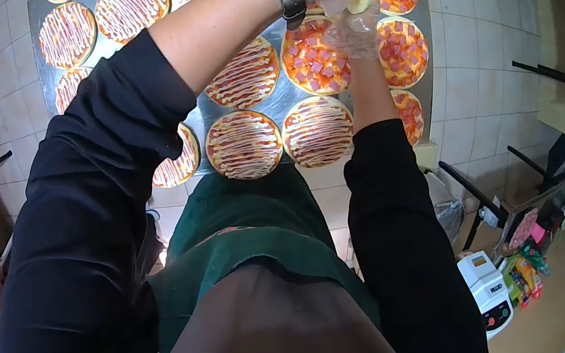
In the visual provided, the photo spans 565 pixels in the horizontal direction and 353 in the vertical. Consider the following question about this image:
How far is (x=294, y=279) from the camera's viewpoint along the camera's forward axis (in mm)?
217

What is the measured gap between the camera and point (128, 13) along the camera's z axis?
0.371m

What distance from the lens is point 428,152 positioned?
1.379 meters

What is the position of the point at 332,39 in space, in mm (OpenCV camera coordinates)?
(84, -206, 372)

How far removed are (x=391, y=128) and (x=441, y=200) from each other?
3.230 feet

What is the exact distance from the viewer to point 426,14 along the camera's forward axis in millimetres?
449

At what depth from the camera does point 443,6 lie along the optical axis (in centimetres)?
103.1

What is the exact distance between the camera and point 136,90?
153 millimetres

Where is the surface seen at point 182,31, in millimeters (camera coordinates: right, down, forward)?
(-63, -97, 151)

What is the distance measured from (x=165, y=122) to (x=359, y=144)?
28.1 cm

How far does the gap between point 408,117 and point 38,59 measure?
849 mm

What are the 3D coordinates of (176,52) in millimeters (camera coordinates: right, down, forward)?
(-67, -83, 154)

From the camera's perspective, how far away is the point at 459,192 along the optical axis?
153.6 centimetres

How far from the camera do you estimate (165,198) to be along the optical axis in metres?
1.377

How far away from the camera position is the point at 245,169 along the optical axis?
1.803ft
